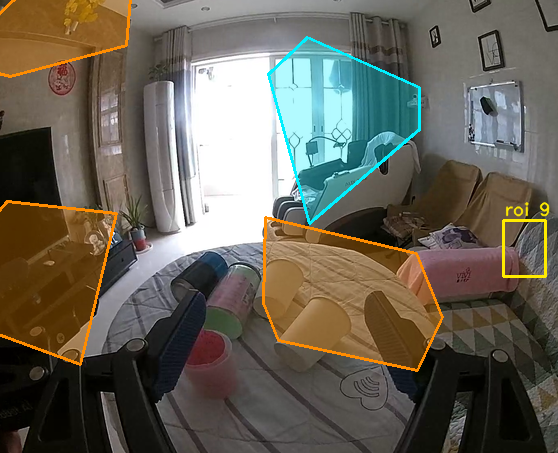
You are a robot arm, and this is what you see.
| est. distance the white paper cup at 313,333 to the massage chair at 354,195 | 1.65 m |
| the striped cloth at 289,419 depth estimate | 0.21 m |
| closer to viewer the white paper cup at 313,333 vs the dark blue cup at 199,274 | the white paper cup |
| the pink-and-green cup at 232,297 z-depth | 0.34 m |
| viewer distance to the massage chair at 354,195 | 1.80 m |
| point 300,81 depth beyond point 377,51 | 0.47 m |
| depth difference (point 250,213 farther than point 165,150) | 0.81 m |
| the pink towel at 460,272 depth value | 0.77 m |
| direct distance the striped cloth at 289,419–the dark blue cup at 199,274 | 0.28 m |
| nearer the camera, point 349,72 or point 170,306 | point 170,306 |
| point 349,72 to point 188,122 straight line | 1.96 m |
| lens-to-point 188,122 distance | 2.56 m |
